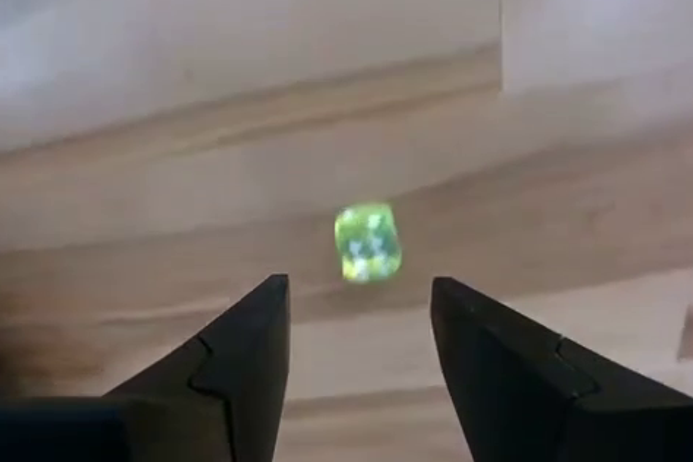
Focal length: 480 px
Looking at the image, how far left or right of the fingertips is the small green die at (364, 224) in inches? Use signs: + is right.
=> 0.1
gripper cam: up or down to line up with the small green die at (364, 224)?
=> up
What's the approach-axis offset to the small green die at (364, 224) from the fingertips in inches?
=> 0.5
